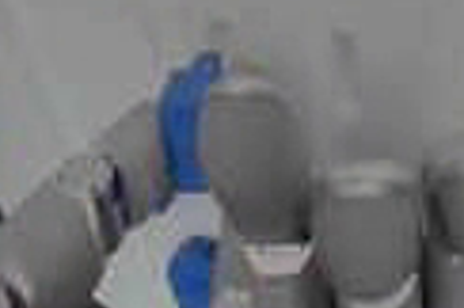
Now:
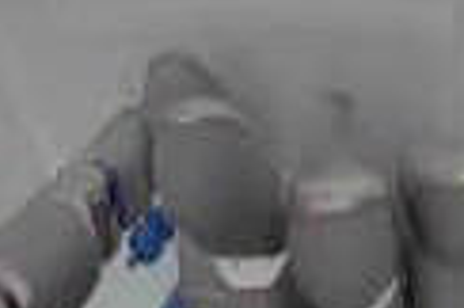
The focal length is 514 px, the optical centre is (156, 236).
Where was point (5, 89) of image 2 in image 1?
[25, 44]
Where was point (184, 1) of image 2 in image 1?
out of view
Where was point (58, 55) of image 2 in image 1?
[80, 9]
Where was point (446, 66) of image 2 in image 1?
[444, 14]
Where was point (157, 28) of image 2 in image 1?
out of view
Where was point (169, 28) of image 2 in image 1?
out of view
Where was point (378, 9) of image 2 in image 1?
out of view
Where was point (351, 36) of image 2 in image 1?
out of view
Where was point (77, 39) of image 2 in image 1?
out of view
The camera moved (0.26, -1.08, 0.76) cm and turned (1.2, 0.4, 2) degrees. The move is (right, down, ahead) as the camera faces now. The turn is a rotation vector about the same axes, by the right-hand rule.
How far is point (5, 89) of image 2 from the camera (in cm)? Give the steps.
Same point in image 1: (25, 44)
Lens distortion: too large to triangulate
Estimated depth ≈ 20.8 cm
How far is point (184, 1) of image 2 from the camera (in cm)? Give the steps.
Same point in image 1: out of view, so can't triangulate
Estimated depth ≈ 11.9 cm
